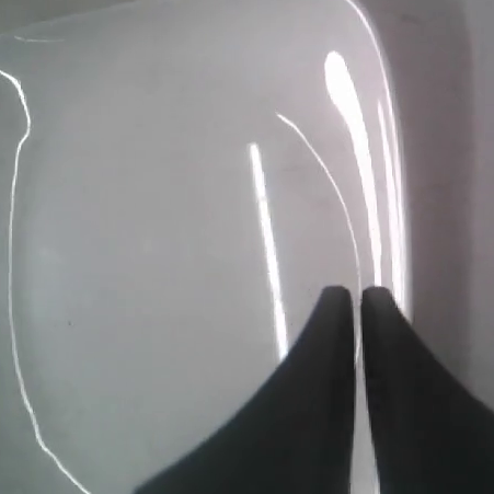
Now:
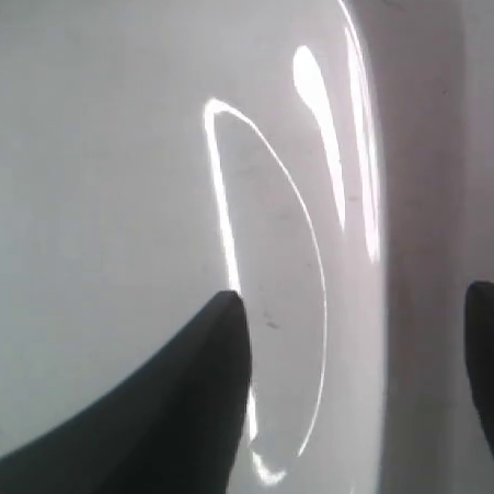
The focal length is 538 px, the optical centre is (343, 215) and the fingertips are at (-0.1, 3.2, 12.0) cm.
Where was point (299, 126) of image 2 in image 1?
[332, 126]
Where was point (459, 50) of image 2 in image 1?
[465, 52]
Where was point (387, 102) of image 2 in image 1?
[407, 102]
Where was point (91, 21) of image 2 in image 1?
[162, 52]
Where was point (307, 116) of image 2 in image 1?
[337, 116]
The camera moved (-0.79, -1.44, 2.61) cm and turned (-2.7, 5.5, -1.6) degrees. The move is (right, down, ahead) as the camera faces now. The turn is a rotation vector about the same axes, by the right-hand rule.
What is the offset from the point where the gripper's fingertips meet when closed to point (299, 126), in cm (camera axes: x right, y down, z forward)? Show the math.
Match in image 1: (332, 126)
Lens distortion: small
With the camera's turn undone = (332, 126) rotated by (2.7, -5.5, 1.6) degrees = (283, 98)
Disparity in y = 98 - 126 = -28 px
Pixels from centre = 98 - 215 = -117 px
Depth = (focal length * move down - pixels from centre * move ahead) / disparity = (538 * (-1.44) - (-117) * 2.61) / (-28) = (-774.72 - (-305.37)) / (-28) = -469.35 / (-28) = 16.8 cm
Right of the camera = (x - centre x) * depth / focal length = (299 - 343) * 16.8 / 538 = -1.4 cm
Down from the camera = (y - centre y) * depth / focal length = (126 - 215) * 16.8 / 538 = -2.8 cm
Offset = (right, down, depth) - fingertips = (-1.4, -2.8, 16.8) - (-0.1, 3.2, 12.0) = (-1.3, -6.0, 4.8) cm
Between the fingers? no
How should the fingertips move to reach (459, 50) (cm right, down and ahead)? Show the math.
Match in image 1: (465, 52)
Lens distortion: small
With the camera's turn undone = (465, 52) rotated by (2.7, -5.5, 1.6) degrees = (418, 30)
Disparity in x = 418 - 459 = -41 px
Pixels from centre = 418 - 343 = 75 px
Depth = (focal length * move right - pixels from centre * move ahead) / disparity = (538 * (-0.79) - 75 * 2.61) / (-41) = (-425.02 - 195.75) / (-41) = -620.77 / (-41) = 15.1 cm
Right of the camera = (x - centre x) * depth / focal length = (459 - 343) * 15.1 / 538 = 3.3 cm
Down from the camera = (y - centre y) * depth / focal length = (50 - 215) * 15.1 / 538 = -4.6 cm
Offset = (right, down, depth) - fingertips = (3.3, -4.6, 15.1) - (-0.1, 3.2, 12.0) = (3.4, -7.8, 3.1) cm
Between the fingers? no
